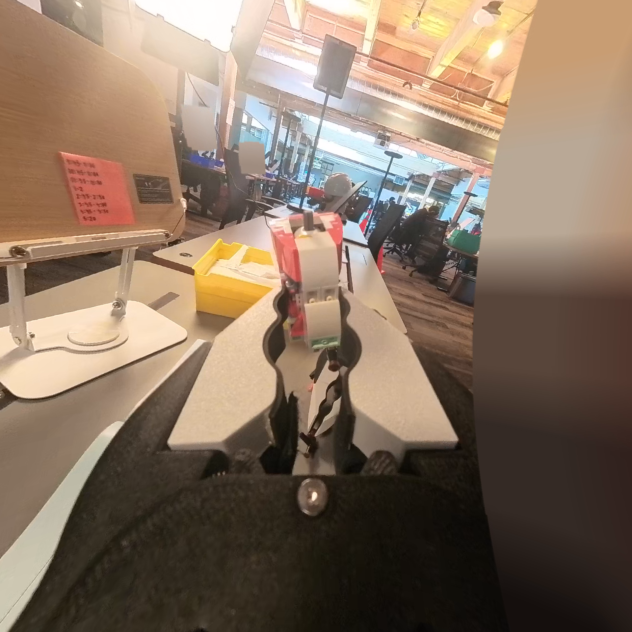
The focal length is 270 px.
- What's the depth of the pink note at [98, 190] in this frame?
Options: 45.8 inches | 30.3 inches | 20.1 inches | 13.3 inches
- 13.3 inches
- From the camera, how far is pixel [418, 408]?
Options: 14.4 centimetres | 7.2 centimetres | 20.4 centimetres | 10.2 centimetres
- 7.2 centimetres
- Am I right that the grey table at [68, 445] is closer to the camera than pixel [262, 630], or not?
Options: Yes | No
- No
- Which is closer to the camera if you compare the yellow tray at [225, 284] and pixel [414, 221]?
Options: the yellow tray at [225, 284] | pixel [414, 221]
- the yellow tray at [225, 284]
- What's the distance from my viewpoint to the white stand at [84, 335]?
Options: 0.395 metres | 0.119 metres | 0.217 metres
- 0.395 metres
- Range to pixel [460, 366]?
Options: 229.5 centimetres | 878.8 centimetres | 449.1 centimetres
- 229.5 centimetres
